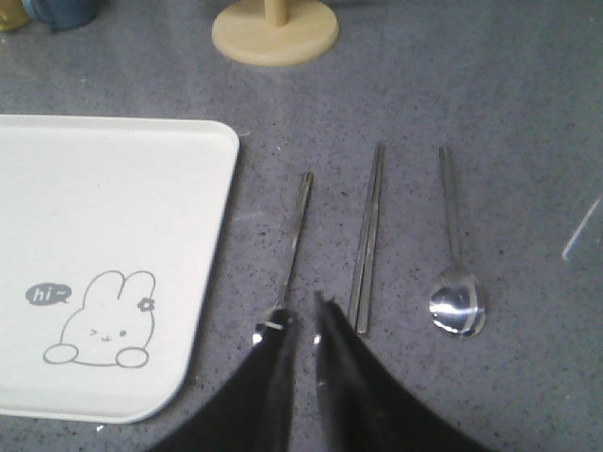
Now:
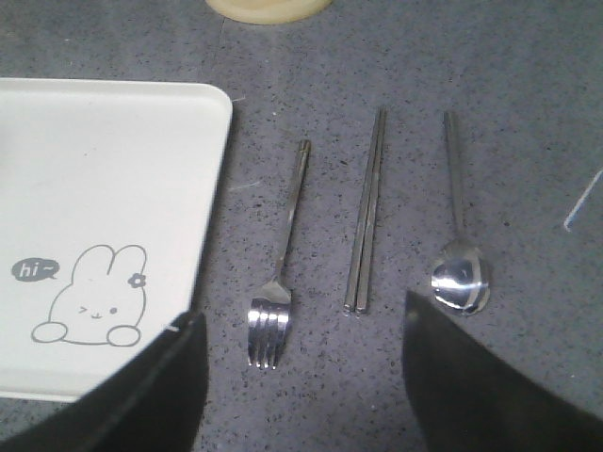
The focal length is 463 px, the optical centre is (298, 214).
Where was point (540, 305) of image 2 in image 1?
[535, 330]
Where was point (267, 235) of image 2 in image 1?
[271, 262]
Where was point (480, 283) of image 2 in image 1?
[476, 308]
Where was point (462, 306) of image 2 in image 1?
[459, 330]
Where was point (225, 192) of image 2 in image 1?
[231, 221]
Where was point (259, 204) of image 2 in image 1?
[264, 233]
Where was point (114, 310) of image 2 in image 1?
[123, 333]
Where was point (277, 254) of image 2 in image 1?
[281, 280]
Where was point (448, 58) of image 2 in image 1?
[443, 98]
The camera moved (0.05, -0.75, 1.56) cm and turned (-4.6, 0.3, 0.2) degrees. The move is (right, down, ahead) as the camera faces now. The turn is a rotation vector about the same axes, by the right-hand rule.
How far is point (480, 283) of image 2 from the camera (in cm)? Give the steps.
In image 1: (476, 308)
Lens distortion: small
Corrected for the turn = (476, 308) rotated by (4.6, -0.3, -0.2) degrees = (471, 269)
Disparity in y = 269 - 283 = -14 px
Pixels from centre = 269 - 214 = 55 px
Depth = (focal length × move down - pixels from centre × move ahead) / disparity = (463 × (-0.75) - 55 × 1.56) / (-14) = (-347.25 - 85.8) / (-14) = -433.05 / (-14) = 30.9 cm
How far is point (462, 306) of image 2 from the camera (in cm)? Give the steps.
In image 1: (459, 330)
Lens distortion: small
Corrected for the turn = (459, 330) rotated by (4.6, -0.3, -0.2) degrees = (454, 290)
Disparity in y = 290 - 306 = -16 px
Pixels from centre = 290 - 214 = 76 px
Depth = (focal length × move down - pixels from centre × move ahead) / disparity = (463 × (-0.75) - 76 × 1.56) / (-16) = (-347.25 - 118.56) / (-16) = -465.81 / (-16) = 29.1 cm
